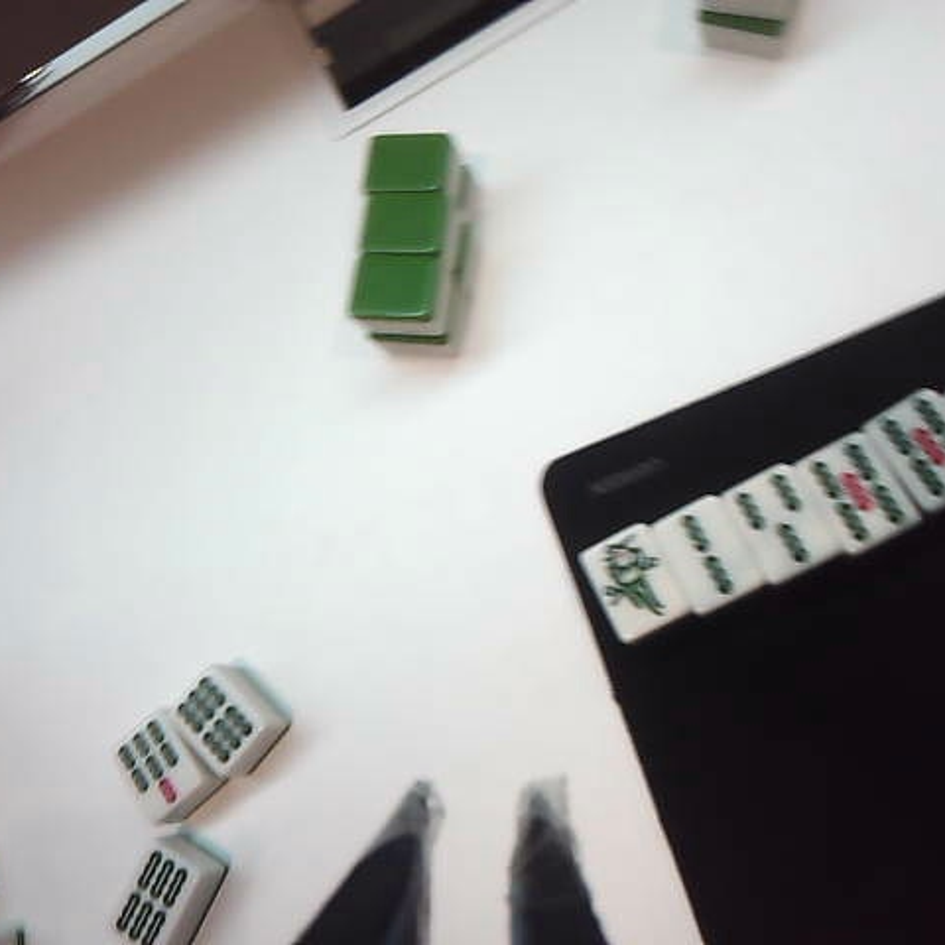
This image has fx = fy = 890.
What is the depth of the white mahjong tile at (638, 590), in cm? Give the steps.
True size ≈ 4.4 cm
Edge pixels: (610, 538), (658, 628)
Size in pixels = √((658 − 610)² + (628 − 538)²) = 102 px
Depth = focal length × true size ÷ size in pixels = 890 × 4.4 ÷ 102 = 38.4 cm
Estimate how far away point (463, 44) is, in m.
0.513
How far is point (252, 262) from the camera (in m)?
0.510
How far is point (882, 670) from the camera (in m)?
0.369
